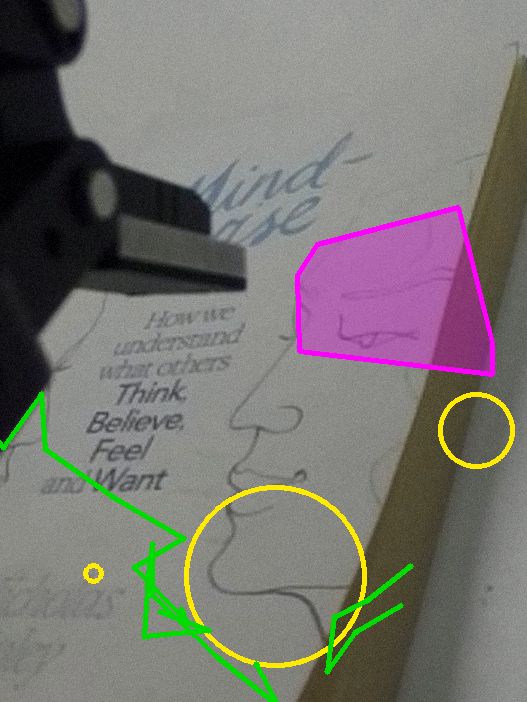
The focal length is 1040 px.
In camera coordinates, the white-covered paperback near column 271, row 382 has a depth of 9.5 inches.
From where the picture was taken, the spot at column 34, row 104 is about 4.7 inches away.
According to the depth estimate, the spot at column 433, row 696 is 7.6 inches from the camera.
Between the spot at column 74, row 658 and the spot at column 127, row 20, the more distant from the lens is the spot at column 127, row 20.
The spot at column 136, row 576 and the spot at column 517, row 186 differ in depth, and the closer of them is the spot at column 136, row 576.
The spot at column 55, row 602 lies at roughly 8.7 inches from the camera.
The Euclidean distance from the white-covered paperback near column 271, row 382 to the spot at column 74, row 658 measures 2.9 inches.
